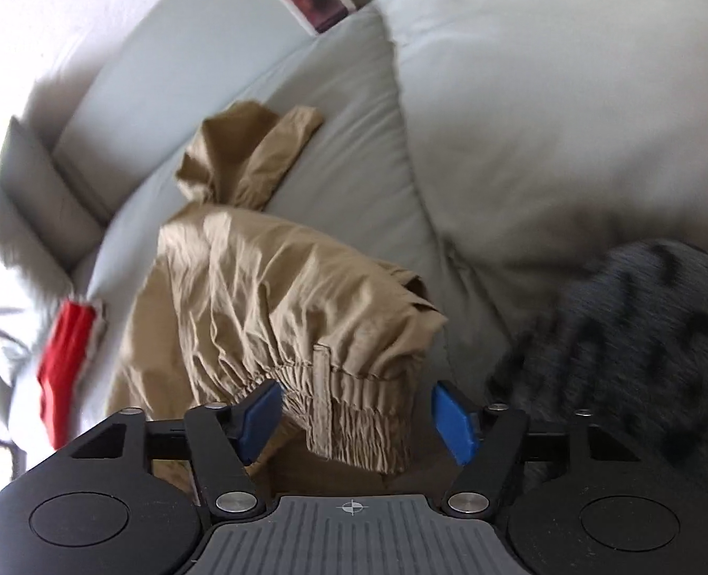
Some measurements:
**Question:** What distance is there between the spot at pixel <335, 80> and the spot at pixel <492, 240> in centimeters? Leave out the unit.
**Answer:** 33.9

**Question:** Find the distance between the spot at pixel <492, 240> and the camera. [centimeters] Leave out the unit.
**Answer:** 20.4

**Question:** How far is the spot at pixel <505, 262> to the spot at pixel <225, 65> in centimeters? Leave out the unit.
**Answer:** 65.1

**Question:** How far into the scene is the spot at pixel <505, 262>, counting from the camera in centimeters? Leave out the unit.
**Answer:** 20.0

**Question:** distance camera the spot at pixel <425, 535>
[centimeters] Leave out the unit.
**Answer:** 4.9

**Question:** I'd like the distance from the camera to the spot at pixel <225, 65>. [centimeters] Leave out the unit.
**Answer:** 61.1

